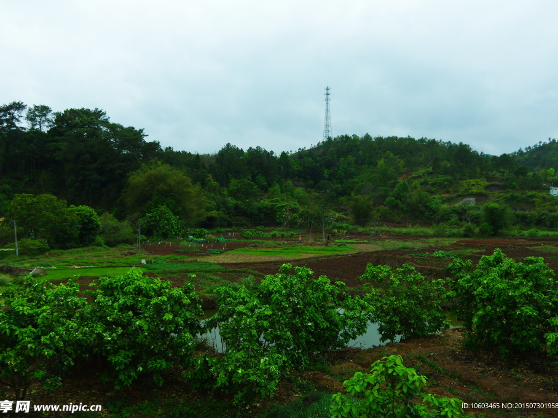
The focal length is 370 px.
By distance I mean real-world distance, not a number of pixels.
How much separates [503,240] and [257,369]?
43398mm

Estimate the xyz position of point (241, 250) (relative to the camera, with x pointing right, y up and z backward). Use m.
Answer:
(-3.64, -4.06, -36.52)

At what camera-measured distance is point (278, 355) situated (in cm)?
654

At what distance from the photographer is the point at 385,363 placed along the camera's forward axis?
4571 mm

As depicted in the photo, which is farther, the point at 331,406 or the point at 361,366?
the point at 361,366

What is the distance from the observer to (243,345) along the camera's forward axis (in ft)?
21.2

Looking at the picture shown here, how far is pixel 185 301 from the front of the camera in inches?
287

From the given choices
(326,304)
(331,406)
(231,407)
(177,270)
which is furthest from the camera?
(177,270)

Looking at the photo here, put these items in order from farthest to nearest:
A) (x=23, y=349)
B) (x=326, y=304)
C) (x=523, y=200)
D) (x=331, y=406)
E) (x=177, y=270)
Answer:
1. (x=523, y=200)
2. (x=177, y=270)
3. (x=326, y=304)
4. (x=23, y=349)
5. (x=331, y=406)

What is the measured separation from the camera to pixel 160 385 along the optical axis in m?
6.98

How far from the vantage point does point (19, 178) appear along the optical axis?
6175 centimetres

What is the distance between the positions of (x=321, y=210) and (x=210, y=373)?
192ft

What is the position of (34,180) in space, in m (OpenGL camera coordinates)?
(-40.89, 4.72, -62.97)

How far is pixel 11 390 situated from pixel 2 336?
1.49m

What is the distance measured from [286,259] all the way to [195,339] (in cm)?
2157

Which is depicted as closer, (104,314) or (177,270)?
(104,314)

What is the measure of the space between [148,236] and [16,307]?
41460mm

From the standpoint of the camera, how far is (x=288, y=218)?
200 feet

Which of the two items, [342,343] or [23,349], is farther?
[342,343]

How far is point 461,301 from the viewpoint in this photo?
962cm

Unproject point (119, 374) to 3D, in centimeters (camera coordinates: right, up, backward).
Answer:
(-292, -304, -685)

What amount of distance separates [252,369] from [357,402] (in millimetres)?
2036

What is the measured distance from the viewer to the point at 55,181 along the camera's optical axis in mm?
62613
